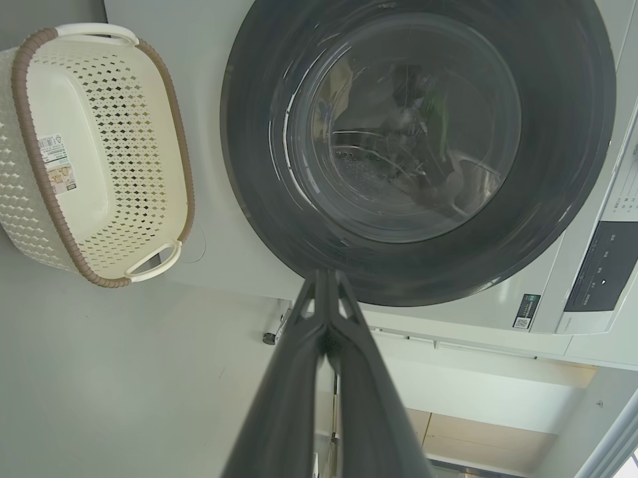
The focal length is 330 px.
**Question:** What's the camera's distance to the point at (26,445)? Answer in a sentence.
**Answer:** The range from the camera to the point at (26,445) is 0.438 m.

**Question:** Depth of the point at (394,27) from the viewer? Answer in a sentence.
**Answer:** Seen from the camera, the point at (394,27) lies at a depth of 0.388 m.

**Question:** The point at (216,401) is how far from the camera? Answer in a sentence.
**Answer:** From where the picture was taken, the point at (216,401) is about 1.031 m away.

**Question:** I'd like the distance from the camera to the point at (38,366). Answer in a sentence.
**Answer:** The distance between the lens and the point at (38,366) is 0.451 m.

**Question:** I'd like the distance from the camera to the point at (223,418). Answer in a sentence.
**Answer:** Measured from the camera, the point at (223,418) is 1.094 m away.

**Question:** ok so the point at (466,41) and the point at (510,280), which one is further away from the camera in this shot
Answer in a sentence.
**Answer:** Checking the point at (466,41) against the point at (510,280), the farther from the camera turns out to be the point at (510,280).

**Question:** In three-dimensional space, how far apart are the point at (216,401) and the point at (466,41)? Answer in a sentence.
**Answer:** Going straight from the point at (216,401) to the point at (466,41) covers 1.119 m.

